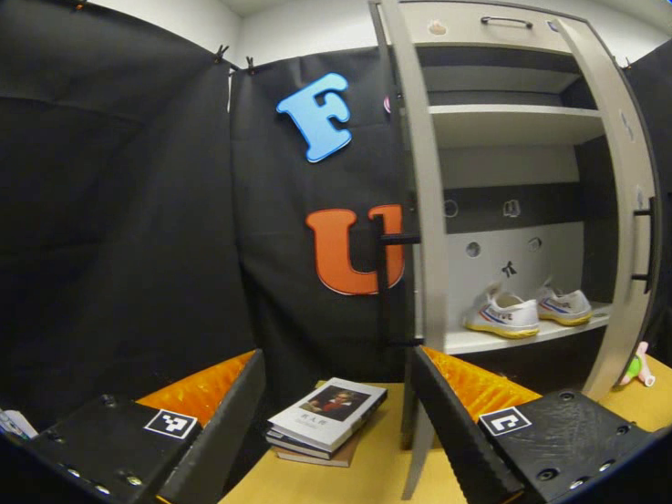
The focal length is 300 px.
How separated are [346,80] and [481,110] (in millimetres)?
696

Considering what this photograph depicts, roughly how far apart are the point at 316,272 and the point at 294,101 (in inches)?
27.44

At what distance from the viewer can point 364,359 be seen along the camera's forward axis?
3.227 feet

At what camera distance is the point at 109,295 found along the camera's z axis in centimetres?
58.1

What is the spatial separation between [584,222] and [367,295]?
2.367 feet

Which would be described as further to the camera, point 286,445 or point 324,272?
point 324,272

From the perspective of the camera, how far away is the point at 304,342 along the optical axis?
1021 mm

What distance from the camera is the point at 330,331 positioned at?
997 mm

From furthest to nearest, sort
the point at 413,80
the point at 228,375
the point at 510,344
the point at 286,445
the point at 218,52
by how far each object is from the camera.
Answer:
the point at 218,52
the point at 286,445
the point at 510,344
the point at 413,80
the point at 228,375

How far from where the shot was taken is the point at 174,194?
29.67 inches

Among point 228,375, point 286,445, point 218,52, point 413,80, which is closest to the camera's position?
point 228,375

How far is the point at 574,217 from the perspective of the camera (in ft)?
1.905

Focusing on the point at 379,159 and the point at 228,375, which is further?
the point at 379,159

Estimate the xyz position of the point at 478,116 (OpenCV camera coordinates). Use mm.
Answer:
(235, -250, 390)

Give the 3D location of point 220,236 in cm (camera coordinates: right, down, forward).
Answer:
(-38.3, -5.3, 91.0)

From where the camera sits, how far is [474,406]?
3.43 inches

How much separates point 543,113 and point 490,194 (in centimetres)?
30.2

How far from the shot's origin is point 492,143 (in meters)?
0.575

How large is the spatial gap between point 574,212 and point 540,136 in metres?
0.275

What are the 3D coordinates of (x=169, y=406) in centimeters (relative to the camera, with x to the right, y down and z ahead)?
(-6.4, 6.9, 8.3)

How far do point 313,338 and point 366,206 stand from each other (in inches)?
22.09

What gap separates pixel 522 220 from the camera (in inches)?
24.30

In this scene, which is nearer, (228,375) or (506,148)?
(228,375)
